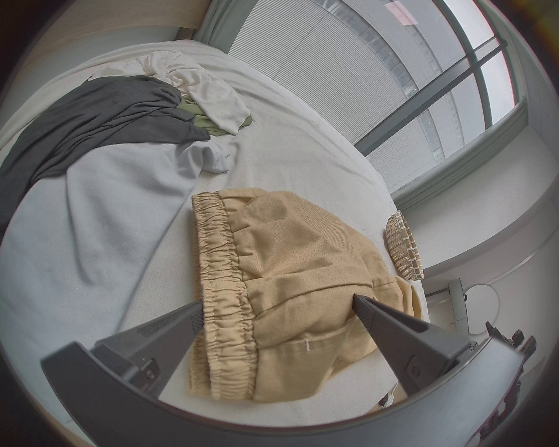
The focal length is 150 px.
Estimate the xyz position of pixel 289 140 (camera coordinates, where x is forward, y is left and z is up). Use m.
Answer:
(0.374, -0.029, 0.221)

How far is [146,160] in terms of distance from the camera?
0.397 ft

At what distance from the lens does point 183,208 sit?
151 mm

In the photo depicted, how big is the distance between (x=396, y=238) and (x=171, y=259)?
0.576 meters

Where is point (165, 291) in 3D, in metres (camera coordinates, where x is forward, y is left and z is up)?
(0.108, 0.101, -0.061)

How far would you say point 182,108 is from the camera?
18.5 centimetres

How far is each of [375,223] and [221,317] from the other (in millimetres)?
553

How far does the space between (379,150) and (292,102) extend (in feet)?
3.338

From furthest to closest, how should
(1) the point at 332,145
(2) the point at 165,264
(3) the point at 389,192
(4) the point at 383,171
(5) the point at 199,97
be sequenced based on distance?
(3) the point at 389,192, (4) the point at 383,171, (1) the point at 332,145, (5) the point at 199,97, (2) the point at 165,264

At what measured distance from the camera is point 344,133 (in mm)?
1168

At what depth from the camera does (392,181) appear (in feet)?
4.571

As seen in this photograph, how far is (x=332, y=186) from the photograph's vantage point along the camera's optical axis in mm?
392

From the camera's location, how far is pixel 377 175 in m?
1.127

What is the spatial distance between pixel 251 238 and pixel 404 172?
186.7 cm

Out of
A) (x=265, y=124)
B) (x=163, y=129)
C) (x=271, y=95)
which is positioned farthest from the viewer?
(x=271, y=95)

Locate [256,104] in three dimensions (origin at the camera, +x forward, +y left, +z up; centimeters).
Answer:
(37.6, 6.5, 35.4)

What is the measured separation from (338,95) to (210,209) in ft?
4.418

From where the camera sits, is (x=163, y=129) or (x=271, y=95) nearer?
(x=163, y=129)

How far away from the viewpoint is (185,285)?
0.122m

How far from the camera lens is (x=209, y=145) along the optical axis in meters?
0.172

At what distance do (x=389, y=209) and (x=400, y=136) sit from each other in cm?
82.8

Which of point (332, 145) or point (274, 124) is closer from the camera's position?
point (274, 124)

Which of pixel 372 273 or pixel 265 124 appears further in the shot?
pixel 265 124
